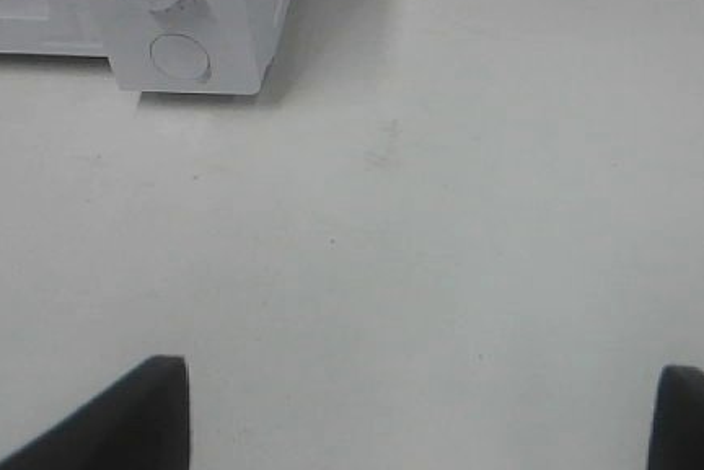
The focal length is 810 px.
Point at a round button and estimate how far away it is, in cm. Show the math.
Pixel: (180, 57)
Edge pixels: (152, 57), (209, 57)
Size in pixels = 209 - 152 = 57 px
Real size ≈ 3.6 cm
Distance from the camera = focal length × real size / size in pixels = 810 × 3.6 / 57 = 51.2 cm
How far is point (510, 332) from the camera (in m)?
0.42
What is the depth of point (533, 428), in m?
0.39
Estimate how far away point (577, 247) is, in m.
0.46
